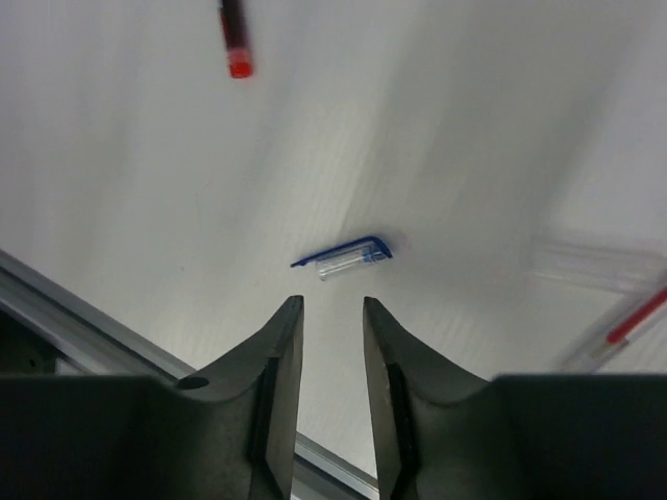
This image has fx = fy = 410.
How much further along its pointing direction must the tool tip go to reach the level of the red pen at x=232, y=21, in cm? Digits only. 11
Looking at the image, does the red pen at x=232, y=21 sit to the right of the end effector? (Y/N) N
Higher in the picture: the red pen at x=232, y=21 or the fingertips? the red pen at x=232, y=21
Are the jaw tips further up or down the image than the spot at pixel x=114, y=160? down
